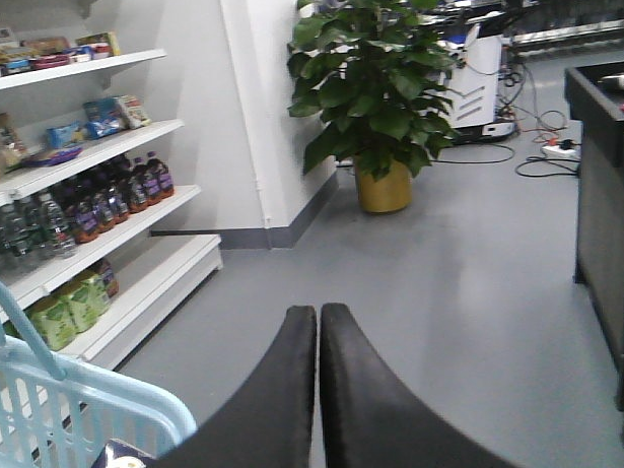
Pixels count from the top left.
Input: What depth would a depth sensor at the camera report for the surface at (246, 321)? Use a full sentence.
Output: From where the picture was taken, the surface at (246, 321) is about 1.96 m away.
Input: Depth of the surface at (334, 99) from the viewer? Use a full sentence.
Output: The depth of the surface at (334, 99) is 2.30 m.
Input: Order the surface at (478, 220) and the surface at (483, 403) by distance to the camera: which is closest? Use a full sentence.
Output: Of the surface at (478, 220) and the surface at (483, 403), nearest the camera position is the surface at (483, 403).
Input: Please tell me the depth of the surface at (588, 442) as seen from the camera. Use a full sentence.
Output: From where the picture was taken, the surface at (588, 442) is about 1.20 m away.
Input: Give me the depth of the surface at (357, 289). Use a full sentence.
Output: Along the camera's viewing axis, the surface at (357, 289) is 2.03 m out.
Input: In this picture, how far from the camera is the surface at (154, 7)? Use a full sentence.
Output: The surface at (154, 7) appears at a camera distance of 2.19 m.
